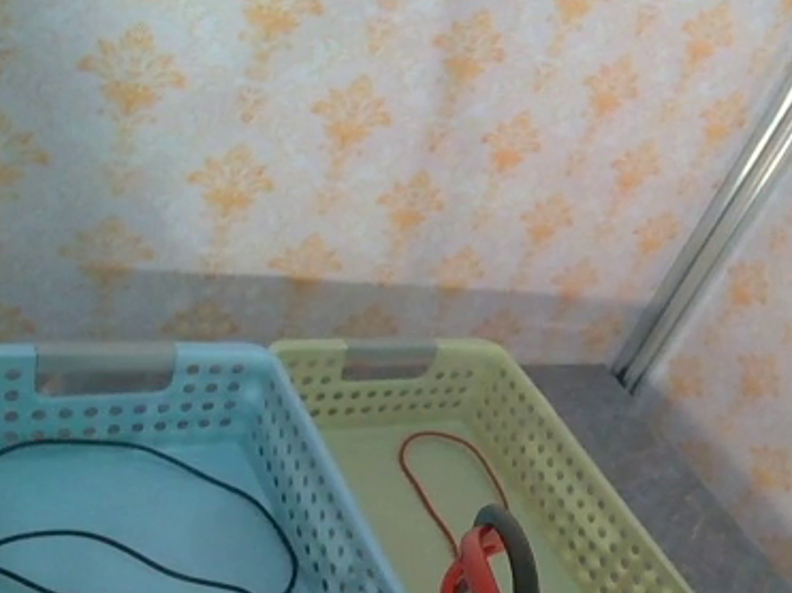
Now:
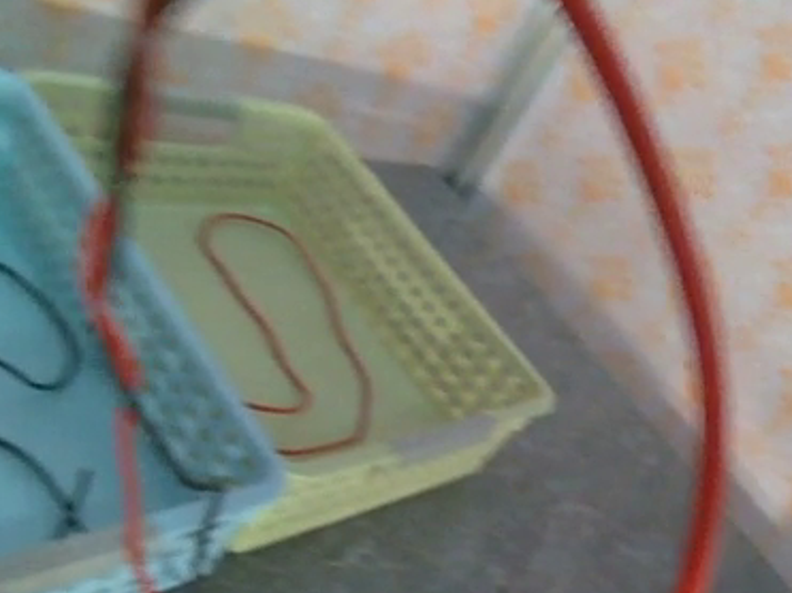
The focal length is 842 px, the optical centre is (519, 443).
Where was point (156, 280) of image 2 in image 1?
[362, 520]
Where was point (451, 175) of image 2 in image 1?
[622, 372]
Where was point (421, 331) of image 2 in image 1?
[585, 539]
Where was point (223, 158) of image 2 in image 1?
[420, 388]
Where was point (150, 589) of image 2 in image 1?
out of view
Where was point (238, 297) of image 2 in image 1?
[427, 509]
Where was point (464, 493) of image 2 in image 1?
out of view
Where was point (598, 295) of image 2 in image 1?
[761, 483]
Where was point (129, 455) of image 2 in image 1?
out of view
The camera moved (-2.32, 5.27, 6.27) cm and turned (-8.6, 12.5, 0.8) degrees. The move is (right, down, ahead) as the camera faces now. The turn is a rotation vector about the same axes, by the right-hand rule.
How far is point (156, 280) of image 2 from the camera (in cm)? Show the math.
Same point in image 1: (362, 520)
Lens distortion: small
Without the rotation = (362, 520) rotated by (8.6, -12.5, -0.8) degrees = (161, 397)
Disparity in y = 397 - 280 = 117 px
Pixels from centre = 397 - 443 = -46 px
Depth = (focal length * move down - pixels from centre * move ahead) / disparity = (842 * 5.27 - (-46) * 6.27) / 117 = (4437.34 - (-288.42)) / 117 = 4725.76 / 117 = 40.4 cm
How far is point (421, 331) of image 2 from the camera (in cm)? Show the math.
Same point in image 1: (585, 539)
Lens distortion: small
Without the rotation = (585, 539) rotated by (8.6, -12.5, -0.8) degrees = (401, 412)
Disparity in y = 412 - 331 = 81 px
Pixels from centre = 412 - 443 = -31 px
Depth = (focal length * move down - pixels from centre * move ahead) / disparity = (842 * 5.27 - (-31) * 6.27) / 81 = (4437.34 - (-194.37)) / 81 = 4631.71 / 81 = 57.2 cm
